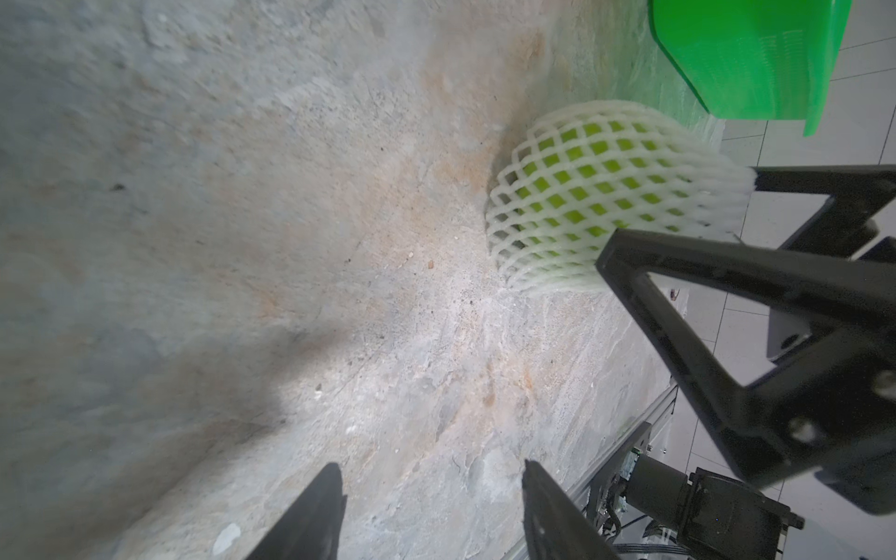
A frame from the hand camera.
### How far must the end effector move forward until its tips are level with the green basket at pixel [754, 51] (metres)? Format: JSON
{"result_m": 0.209}

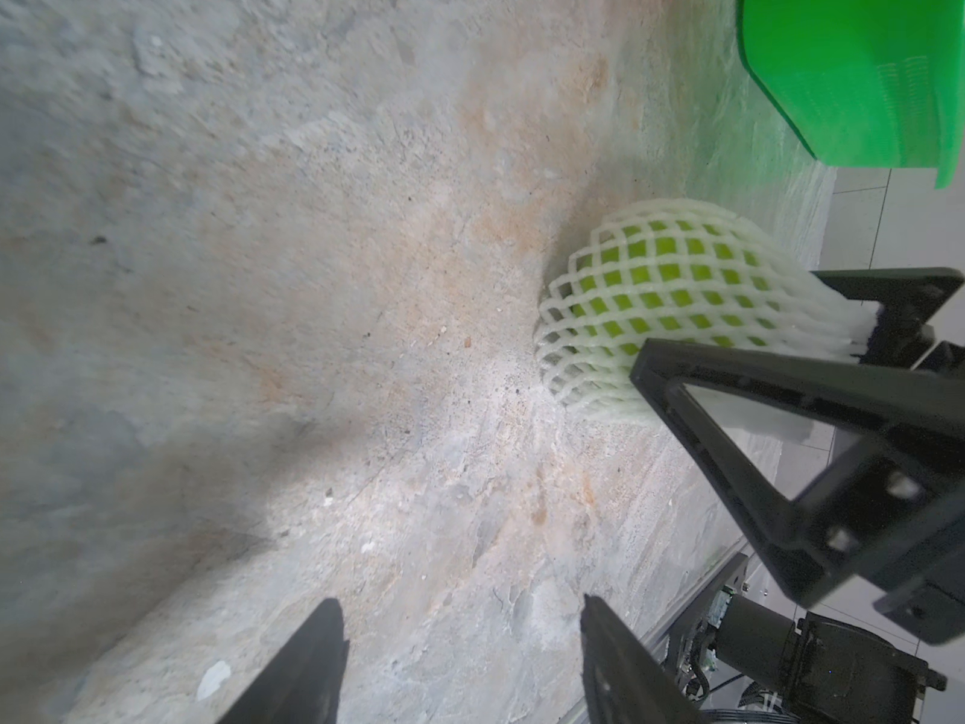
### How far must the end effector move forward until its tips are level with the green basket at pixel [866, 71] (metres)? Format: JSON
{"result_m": 0.207}

